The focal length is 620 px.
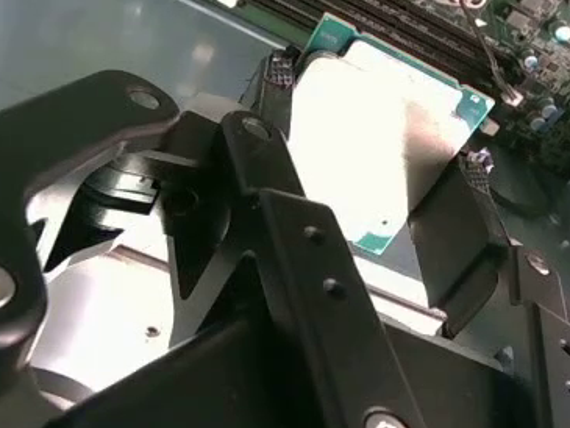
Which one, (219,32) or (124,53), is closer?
(124,53)

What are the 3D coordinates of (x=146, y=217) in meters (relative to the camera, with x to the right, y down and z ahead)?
(-0.024, 0.001, 0.111)

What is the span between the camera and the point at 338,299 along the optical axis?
0.082 meters

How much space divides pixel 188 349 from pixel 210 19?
24.2 cm

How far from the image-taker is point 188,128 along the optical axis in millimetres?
117

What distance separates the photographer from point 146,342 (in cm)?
45.0

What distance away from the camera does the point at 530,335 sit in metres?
0.097

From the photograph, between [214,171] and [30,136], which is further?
[214,171]

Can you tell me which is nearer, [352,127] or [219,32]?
[352,127]

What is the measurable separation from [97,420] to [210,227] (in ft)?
0.166

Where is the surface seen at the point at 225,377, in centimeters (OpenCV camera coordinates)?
(-0.7, 1.9, 7.4)

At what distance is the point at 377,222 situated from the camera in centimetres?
16.0

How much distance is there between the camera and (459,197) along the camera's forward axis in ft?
0.475

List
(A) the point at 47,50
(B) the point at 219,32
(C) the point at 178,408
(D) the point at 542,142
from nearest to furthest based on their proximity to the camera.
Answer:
(C) the point at 178,408
(A) the point at 47,50
(B) the point at 219,32
(D) the point at 542,142

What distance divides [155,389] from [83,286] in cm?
37.6

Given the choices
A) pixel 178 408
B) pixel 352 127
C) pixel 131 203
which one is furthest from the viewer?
pixel 352 127

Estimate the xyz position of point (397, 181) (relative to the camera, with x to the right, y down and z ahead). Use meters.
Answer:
(0.028, -0.008, 0.153)

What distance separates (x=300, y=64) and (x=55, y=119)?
63mm

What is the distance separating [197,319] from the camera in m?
0.105

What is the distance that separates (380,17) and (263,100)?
18.5 cm

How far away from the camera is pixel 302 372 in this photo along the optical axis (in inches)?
2.83

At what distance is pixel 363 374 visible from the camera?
0.235 ft
